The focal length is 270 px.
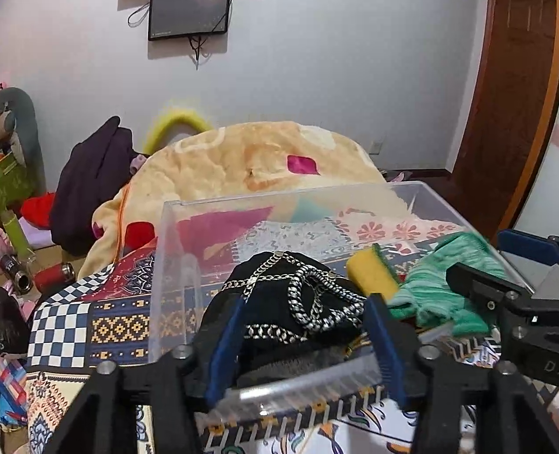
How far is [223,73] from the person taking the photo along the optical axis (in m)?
1.24

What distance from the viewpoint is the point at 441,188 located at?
1.96m

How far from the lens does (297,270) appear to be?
0.18 m

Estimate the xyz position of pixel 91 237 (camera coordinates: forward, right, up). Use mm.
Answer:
(588, -498, -24)

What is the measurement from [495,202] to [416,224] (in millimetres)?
2011

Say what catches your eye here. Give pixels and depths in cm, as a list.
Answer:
- black chained cap (289, 295): 15.1 cm

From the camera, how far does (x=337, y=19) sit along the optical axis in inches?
46.36

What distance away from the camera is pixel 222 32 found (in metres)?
1.06

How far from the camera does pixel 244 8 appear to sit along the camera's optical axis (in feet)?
3.43

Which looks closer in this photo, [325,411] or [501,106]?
[325,411]

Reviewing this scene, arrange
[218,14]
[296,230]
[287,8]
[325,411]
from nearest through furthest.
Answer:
[325,411], [296,230], [218,14], [287,8]

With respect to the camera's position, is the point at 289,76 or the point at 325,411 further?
the point at 289,76

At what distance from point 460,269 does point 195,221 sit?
0.20 metres

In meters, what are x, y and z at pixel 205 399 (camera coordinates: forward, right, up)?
(0.063, -0.022, -0.048)

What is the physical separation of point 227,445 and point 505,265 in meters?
0.25

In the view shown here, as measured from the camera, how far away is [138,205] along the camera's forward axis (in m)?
0.57

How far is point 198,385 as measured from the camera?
6.8cm

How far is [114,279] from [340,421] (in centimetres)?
31.4
